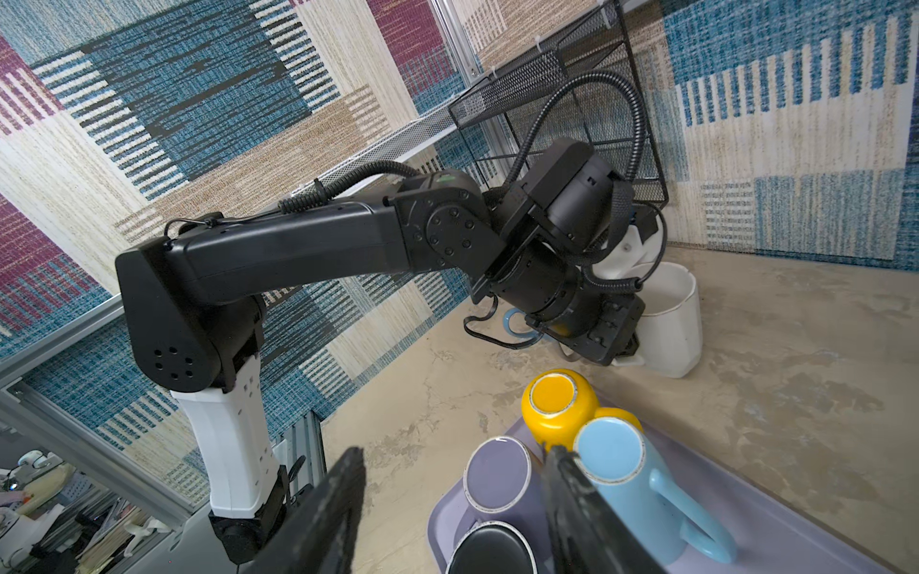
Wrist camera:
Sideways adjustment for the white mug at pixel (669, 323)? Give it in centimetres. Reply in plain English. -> The lateral move that lines the hand up with the white mug at pixel (669, 323) is 22.2 centimetres to the right.
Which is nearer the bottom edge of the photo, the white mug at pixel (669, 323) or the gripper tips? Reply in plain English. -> The gripper tips are closer to the bottom edge than the white mug at pixel (669, 323).
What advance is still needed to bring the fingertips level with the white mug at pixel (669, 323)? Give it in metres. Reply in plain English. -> In the gripper's forward direction, the gap from the tips to the white mug at pixel (669, 323) measures 0.211 metres.
